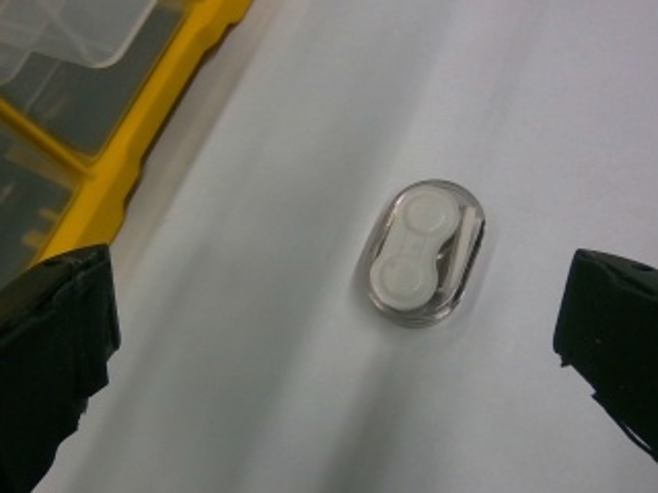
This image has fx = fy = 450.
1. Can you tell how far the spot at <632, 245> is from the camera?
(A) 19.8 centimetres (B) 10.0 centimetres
A
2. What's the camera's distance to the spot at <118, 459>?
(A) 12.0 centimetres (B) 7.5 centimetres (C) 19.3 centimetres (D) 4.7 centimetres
C
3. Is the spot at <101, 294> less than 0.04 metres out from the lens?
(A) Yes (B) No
B
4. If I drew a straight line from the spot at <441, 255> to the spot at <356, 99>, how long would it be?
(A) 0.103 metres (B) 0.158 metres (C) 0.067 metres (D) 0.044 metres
A
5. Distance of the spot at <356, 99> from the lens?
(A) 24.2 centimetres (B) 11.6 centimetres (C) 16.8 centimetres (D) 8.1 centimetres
A
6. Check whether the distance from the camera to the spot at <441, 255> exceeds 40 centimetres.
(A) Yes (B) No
B
